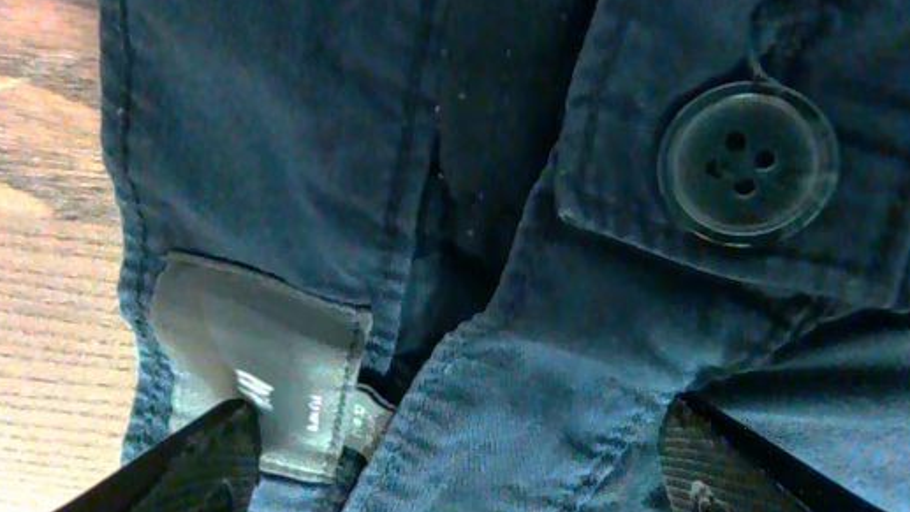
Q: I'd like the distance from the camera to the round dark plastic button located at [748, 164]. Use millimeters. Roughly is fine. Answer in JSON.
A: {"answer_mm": 69}
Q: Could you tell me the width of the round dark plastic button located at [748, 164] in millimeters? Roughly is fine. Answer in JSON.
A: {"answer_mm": 21}
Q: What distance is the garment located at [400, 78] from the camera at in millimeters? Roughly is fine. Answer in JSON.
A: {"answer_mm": 70}
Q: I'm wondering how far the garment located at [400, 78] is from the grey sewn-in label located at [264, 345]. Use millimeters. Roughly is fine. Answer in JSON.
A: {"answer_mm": 46}
